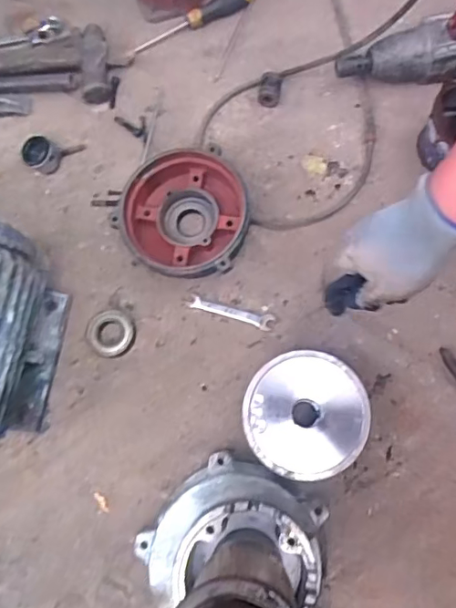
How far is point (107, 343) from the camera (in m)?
0.650
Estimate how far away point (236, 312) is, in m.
0.656
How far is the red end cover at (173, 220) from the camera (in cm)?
66.3
